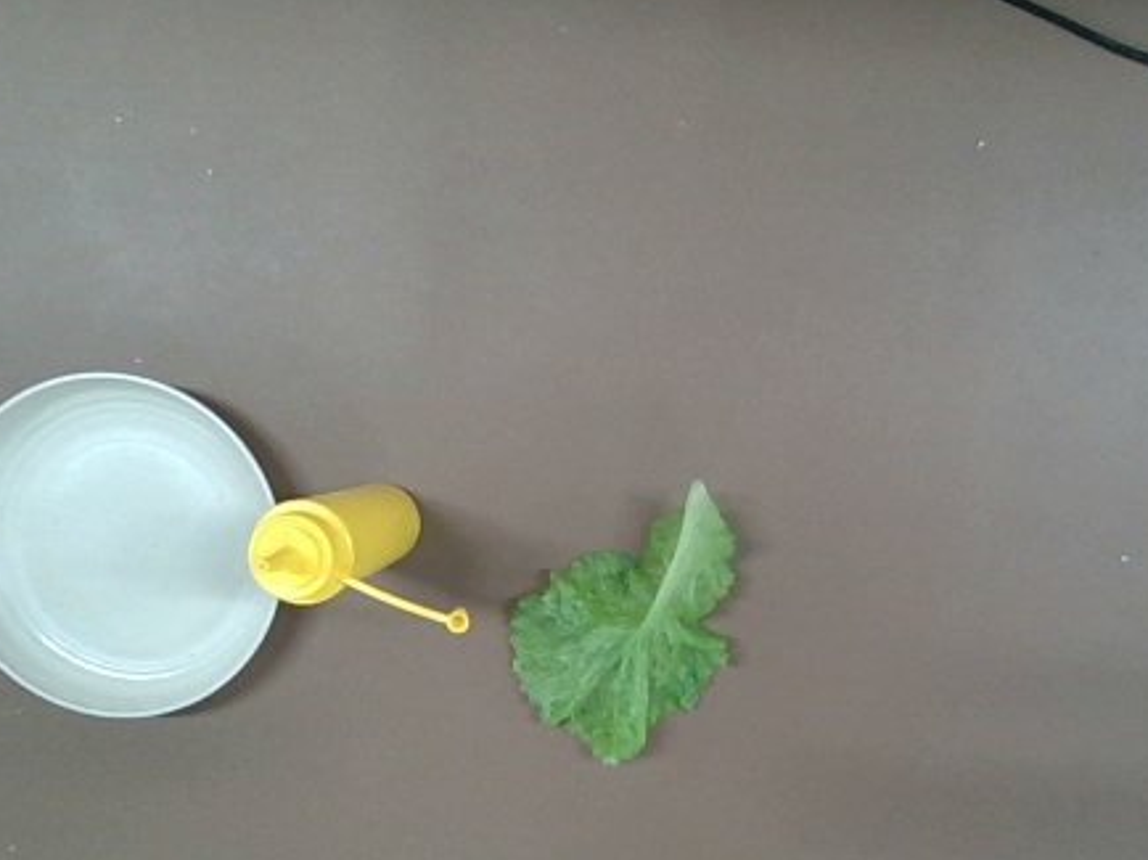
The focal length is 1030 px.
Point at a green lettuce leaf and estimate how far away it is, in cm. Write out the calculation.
Pixel: (633, 631)
Edge pixels: (532, 702), (734, 576)
Span in pixels = sqrt((734 - 532)**2 + (702 - 576)**2) = 238 px
Real span ~ 14.0 cm
Depth = focal length * real span / span in pixels = 1030 * 14.0 / 238 = 60.6 cm
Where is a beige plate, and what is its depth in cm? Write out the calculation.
Pixel: (109, 543)
Edge pixels: (108, 374), (108, 715)
Span in pixels = 715 - 374 = 341 px
Real span ~ 19.8 cm
Depth = focal length * real span / span in pixels = 1030 * 19.8 / 341 = 59.8 cm
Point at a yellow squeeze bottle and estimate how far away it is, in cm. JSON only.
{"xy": [334, 543], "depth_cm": 45.4}
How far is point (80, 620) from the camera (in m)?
0.60
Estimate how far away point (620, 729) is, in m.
0.60
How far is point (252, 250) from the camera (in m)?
0.58
